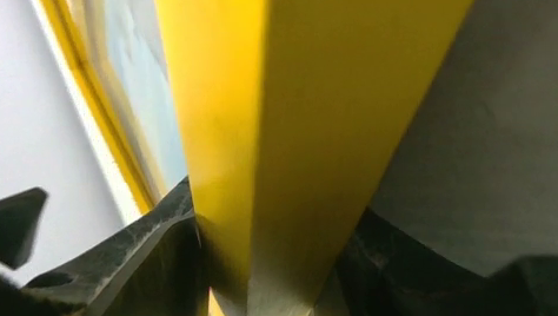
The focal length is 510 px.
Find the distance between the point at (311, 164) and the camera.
About 2.4 inches
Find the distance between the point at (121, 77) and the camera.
About 13.6 inches
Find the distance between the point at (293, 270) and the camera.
About 3.7 inches
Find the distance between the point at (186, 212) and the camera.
About 4.2 inches
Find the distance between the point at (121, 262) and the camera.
About 3.1 inches
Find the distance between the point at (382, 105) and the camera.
About 2.2 inches
